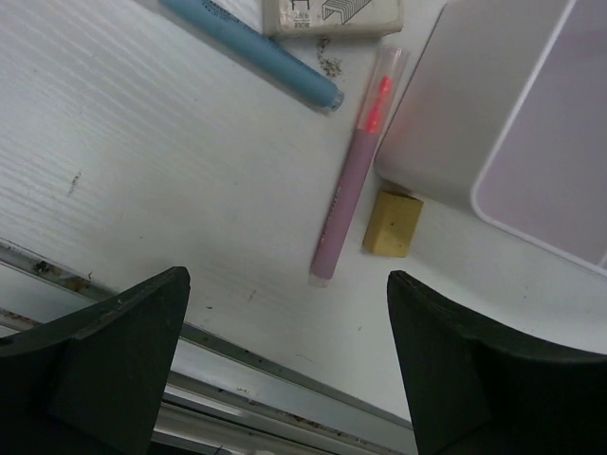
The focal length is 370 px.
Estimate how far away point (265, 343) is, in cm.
20.1
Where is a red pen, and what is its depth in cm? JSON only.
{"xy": [393, 57], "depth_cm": 16.5}
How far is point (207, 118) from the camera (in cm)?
15.3
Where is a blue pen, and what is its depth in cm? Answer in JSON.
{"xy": [258, 49], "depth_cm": 14.2}
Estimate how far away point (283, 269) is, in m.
0.189
